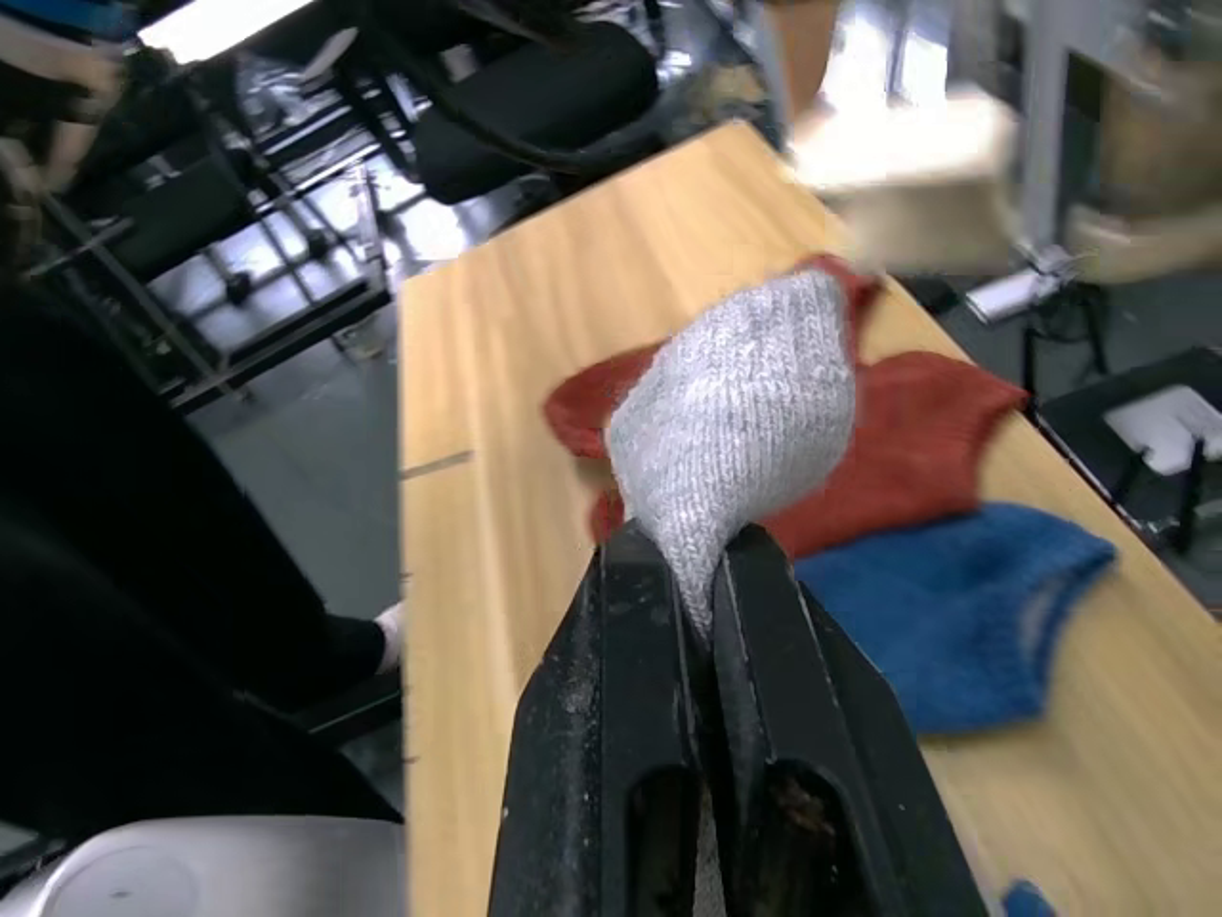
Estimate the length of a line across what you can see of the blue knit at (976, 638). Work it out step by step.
Real span ≈ 8.1 cm
Edges: (944, 522), (1000, 725)
Span in the image = √((1000 - 944)² + (725 - 522)²) = 211 px
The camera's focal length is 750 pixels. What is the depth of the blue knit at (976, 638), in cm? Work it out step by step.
Distance from the camera = focal length · real span / span in the image = 750 · 8.1 / 211 = 28.8 cm
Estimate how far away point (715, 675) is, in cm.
7.4
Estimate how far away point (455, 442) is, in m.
0.446
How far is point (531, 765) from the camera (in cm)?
6.2
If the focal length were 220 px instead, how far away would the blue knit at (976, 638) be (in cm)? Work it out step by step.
Distance from the camera = focal length · real span / span in the image = 220 · 8.1 / 211 = 8.4 cm
